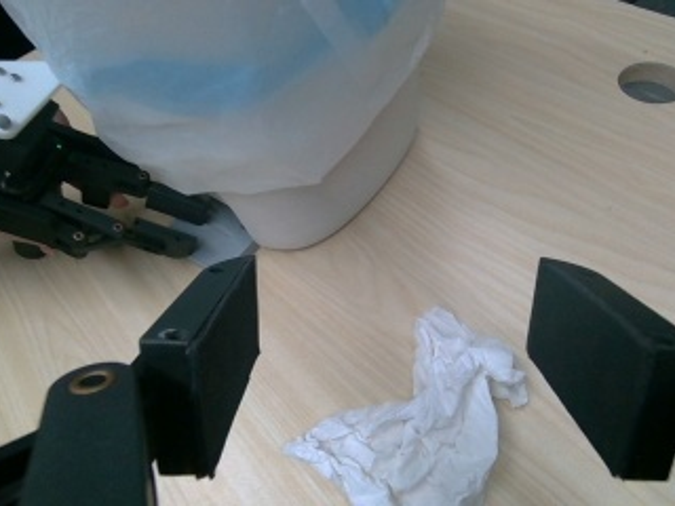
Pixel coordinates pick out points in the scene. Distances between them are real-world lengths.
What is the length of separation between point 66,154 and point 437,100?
276mm

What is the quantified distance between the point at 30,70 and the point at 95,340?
0.556ft

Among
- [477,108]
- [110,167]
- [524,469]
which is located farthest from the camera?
[477,108]

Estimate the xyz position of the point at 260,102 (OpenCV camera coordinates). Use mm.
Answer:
(-33, -64, 195)

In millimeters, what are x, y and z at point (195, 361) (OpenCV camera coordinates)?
(-20, 16, 67)

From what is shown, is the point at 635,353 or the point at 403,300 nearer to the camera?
the point at 635,353

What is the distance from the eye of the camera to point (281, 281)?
31.1cm

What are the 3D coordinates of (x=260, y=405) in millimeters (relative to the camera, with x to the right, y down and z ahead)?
(-44, 89, 267)

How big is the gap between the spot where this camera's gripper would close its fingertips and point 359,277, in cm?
18.9

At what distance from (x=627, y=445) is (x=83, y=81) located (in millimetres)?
225

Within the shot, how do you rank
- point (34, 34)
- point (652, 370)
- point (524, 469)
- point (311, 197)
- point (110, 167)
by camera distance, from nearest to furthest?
point (652, 370) → point (34, 34) → point (524, 469) → point (311, 197) → point (110, 167)

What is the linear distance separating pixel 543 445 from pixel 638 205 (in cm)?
17.0

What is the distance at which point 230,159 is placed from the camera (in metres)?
0.22

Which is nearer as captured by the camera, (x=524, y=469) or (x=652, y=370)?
(x=652, y=370)

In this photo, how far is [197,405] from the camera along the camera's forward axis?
6.8 centimetres

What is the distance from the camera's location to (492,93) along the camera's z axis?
370 mm

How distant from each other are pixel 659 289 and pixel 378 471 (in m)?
0.19

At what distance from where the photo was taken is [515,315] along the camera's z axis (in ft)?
0.88

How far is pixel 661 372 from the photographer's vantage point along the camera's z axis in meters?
0.06

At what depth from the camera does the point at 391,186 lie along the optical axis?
337mm

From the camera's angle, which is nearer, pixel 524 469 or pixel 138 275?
pixel 524 469

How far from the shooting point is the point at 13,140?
0.854 feet

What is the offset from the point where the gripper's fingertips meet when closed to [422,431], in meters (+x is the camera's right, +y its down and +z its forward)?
(0.032, 0.086, 0.123)

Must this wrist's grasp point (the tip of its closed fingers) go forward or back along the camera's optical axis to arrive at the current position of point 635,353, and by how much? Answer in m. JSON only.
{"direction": "back", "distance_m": 0.046}

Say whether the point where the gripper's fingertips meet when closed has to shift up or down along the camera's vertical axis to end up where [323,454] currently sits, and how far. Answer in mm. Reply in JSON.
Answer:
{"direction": "down", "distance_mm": 99}

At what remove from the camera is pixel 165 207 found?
0.32m

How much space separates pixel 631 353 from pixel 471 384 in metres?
0.18
